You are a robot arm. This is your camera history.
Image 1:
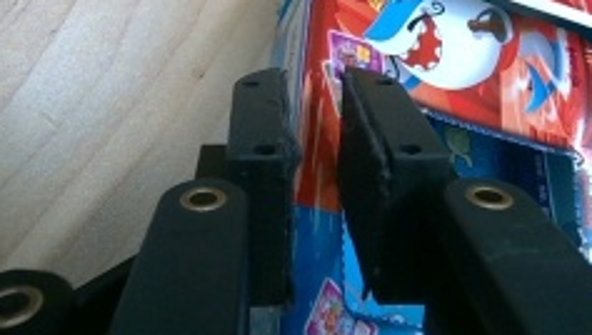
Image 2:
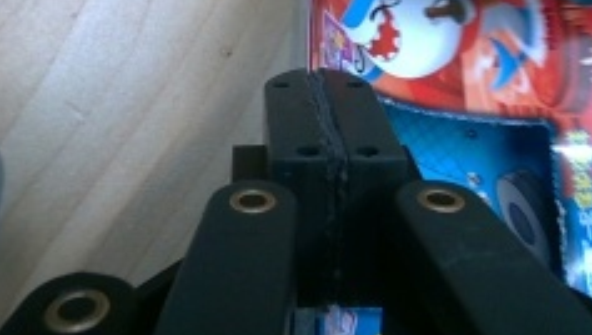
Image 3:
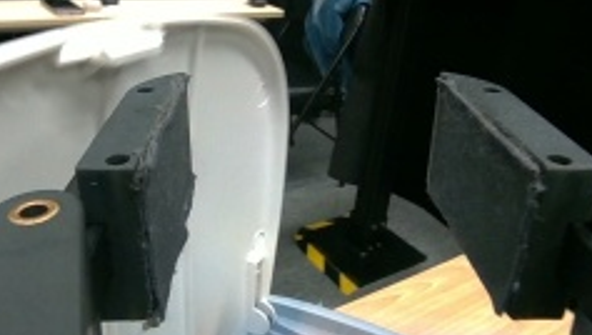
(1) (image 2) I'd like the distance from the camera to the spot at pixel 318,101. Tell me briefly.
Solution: Somewhere near 10.3 cm.
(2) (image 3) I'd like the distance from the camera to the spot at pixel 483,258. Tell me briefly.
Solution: Estimated at 9.5 cm.
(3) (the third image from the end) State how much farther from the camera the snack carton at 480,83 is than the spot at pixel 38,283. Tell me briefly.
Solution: 6.8 cm behind.
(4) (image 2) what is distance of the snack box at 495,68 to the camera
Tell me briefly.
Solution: 14.3 cm, roughly.
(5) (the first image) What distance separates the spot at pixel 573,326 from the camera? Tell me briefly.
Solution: Looks like 5.5 cm.
